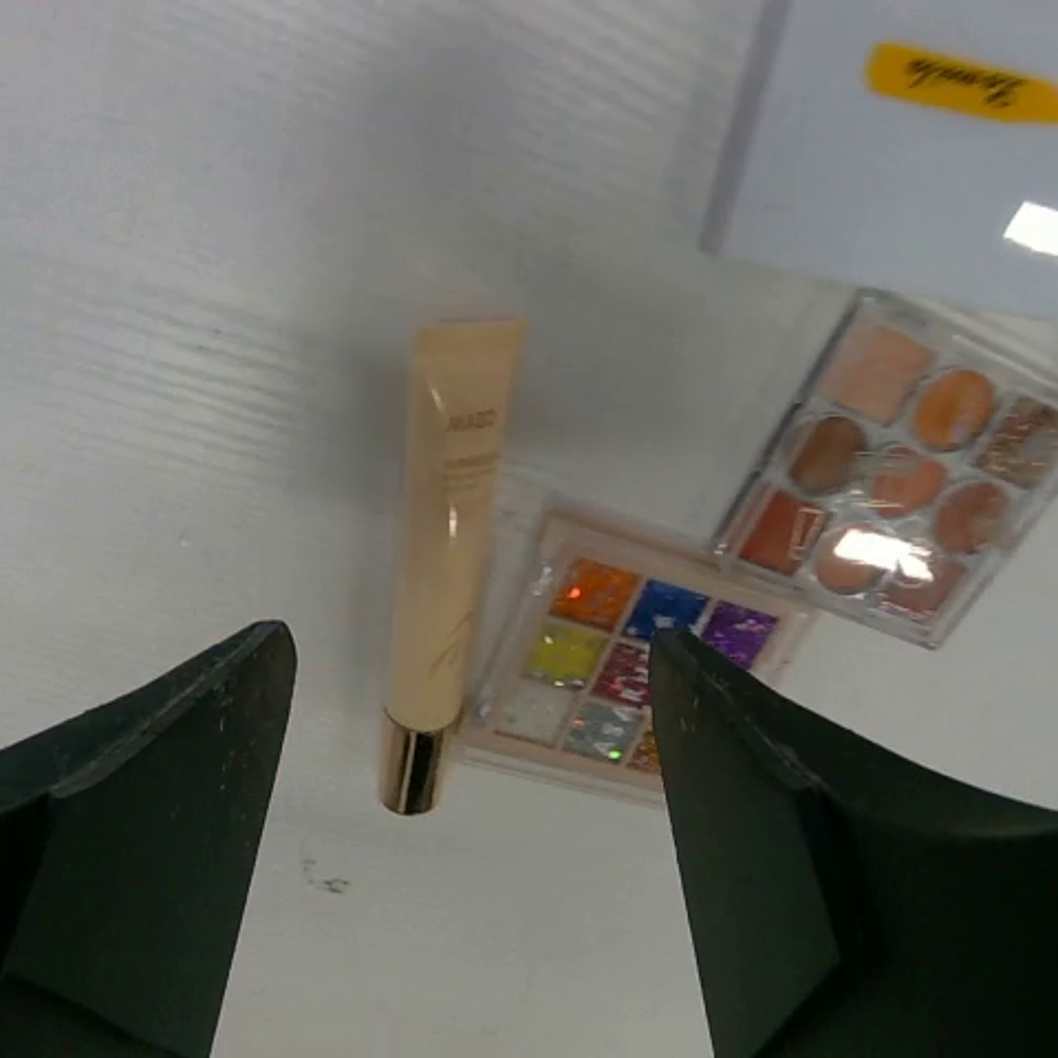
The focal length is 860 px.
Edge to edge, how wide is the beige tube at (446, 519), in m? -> 0.019 m
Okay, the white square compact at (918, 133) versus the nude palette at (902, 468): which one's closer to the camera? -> the white square compact
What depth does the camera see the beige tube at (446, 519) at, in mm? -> 184 mm
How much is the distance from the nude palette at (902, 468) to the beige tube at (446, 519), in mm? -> 105 mm
